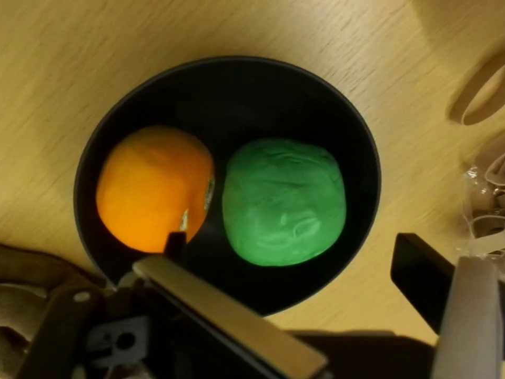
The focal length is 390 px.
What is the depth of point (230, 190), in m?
0.229
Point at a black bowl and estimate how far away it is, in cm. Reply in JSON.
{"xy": [236, 99], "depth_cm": 24.5}
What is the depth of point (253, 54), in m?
0.240
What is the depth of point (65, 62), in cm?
23.1
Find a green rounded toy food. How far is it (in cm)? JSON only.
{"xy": [283, 200], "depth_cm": 21.1}
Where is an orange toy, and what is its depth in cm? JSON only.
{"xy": [154, 185], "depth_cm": 20.2}
